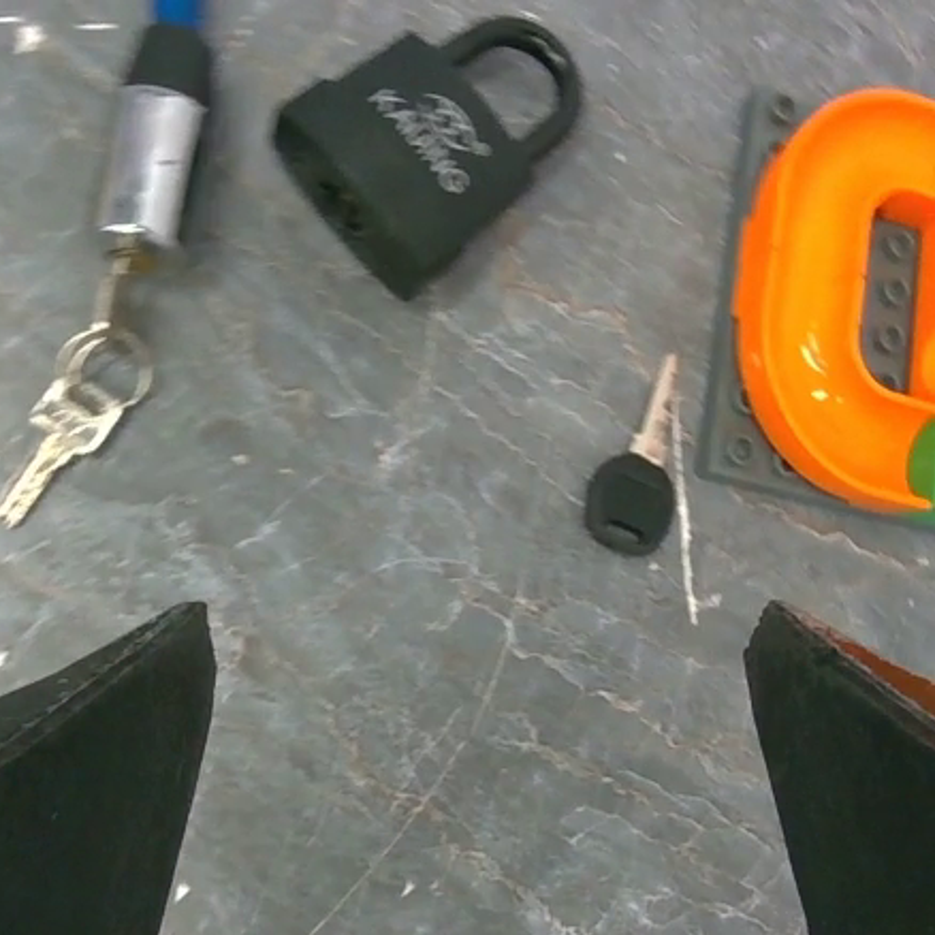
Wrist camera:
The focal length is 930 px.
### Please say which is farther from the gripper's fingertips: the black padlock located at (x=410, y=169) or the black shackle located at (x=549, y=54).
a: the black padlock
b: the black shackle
b

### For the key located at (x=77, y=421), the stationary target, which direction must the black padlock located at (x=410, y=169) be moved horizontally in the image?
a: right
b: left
b

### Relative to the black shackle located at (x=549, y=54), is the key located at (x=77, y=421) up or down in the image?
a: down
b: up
a

